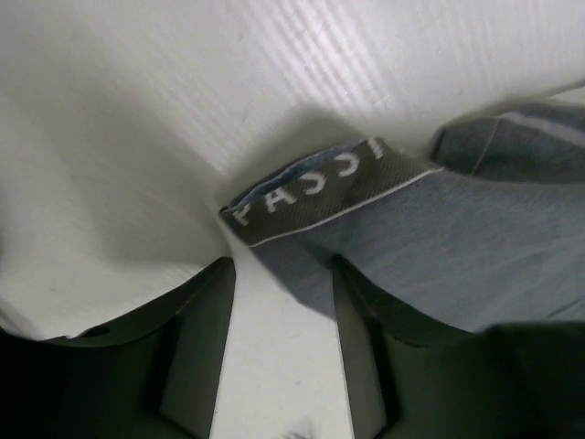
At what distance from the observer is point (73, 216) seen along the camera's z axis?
11.3 centimetres

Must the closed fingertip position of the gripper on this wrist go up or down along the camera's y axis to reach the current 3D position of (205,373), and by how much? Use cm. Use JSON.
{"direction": "down", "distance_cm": 2.7}

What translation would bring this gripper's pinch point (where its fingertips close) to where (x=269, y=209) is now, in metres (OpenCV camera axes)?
(-0.004, -0.022, -0.018)

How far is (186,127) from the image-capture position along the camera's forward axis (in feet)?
0.366

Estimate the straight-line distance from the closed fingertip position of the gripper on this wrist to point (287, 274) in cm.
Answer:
1.1

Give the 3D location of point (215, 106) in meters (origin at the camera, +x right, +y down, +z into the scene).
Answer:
(-0.025, -0.037, 0.111)

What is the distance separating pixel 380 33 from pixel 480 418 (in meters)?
0.116

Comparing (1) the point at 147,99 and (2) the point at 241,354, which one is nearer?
(1) the point at 147,99

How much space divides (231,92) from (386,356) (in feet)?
0.288

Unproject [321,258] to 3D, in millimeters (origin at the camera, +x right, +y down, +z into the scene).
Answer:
(11, 15, 158)

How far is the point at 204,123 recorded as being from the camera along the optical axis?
11.3 cm

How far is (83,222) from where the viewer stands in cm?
11.5

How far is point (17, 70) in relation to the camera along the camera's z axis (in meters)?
0.089

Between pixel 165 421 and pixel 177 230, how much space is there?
69 millimetres

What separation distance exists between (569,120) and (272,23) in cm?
14.4

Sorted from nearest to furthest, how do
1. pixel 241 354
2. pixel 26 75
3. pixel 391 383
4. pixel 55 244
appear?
pixel 391 383
pixel 26 75
pixel 55 244
pixel 241 354

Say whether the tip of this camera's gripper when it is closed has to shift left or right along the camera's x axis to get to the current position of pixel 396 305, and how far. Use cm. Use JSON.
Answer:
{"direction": "right", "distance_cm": 3.2}

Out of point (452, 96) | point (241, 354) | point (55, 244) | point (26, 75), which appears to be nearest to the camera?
point (26, 75)

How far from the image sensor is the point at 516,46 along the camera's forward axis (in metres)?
0.141

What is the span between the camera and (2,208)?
0.104m

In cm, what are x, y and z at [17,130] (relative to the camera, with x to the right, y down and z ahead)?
(-7.5, -2.5, 9.5)

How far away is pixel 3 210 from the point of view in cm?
10.5

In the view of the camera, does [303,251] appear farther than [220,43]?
Yes

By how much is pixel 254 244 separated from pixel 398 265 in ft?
0.262

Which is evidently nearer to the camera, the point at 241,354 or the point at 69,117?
the point at 69,117

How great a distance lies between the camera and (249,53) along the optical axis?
0.107 m

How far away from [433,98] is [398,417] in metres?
0.119
